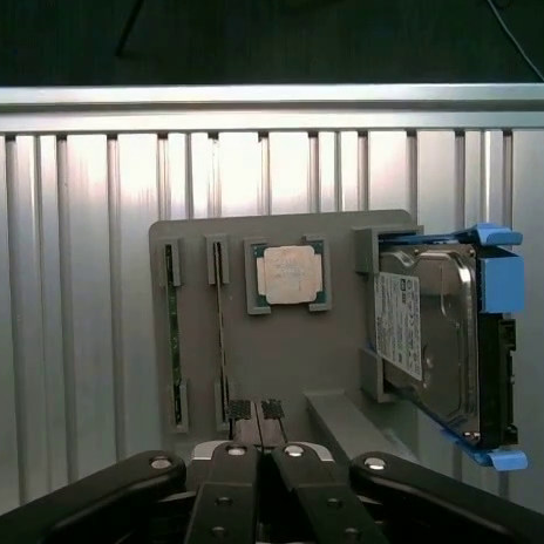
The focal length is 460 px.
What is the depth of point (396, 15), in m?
1.21
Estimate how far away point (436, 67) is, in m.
1.22
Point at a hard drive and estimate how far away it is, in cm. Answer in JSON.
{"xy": [443, 345], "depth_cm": 24.4}
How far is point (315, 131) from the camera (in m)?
0.37
